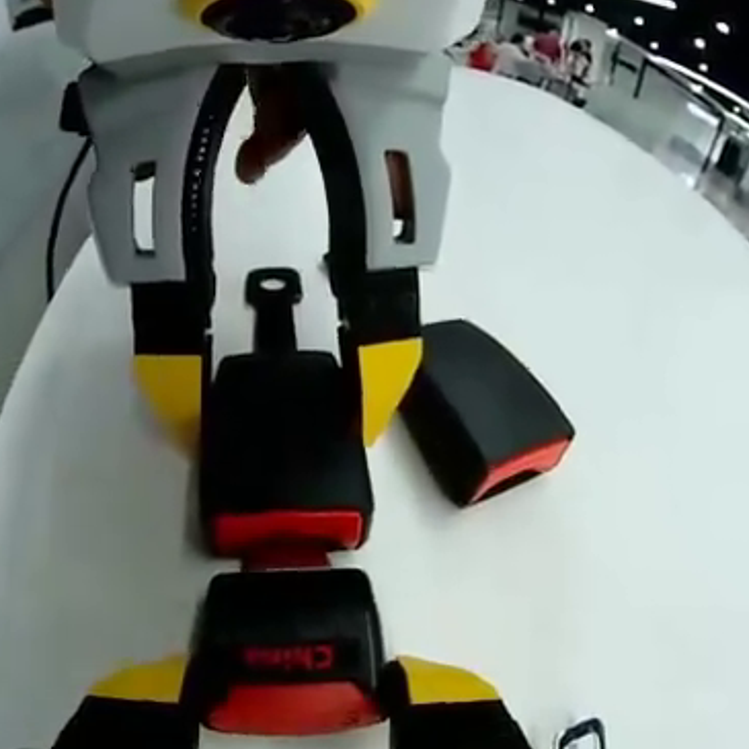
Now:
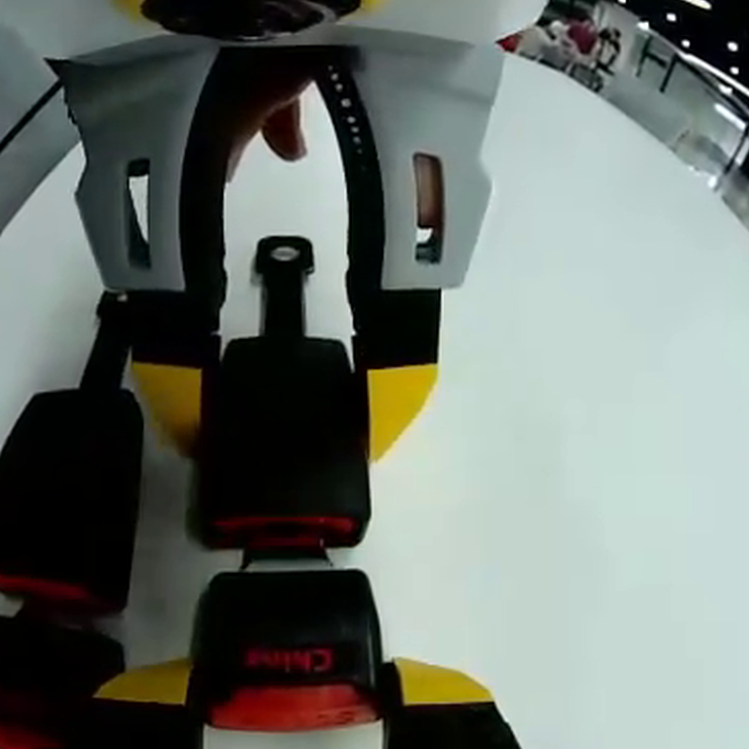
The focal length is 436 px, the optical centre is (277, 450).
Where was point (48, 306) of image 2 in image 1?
hidden
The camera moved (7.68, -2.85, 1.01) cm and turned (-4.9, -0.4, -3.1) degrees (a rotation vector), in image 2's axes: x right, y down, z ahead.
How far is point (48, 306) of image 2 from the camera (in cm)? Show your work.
In image 1: hidden, so can't triangulate
Estimated depth ≈ 20.1 cm
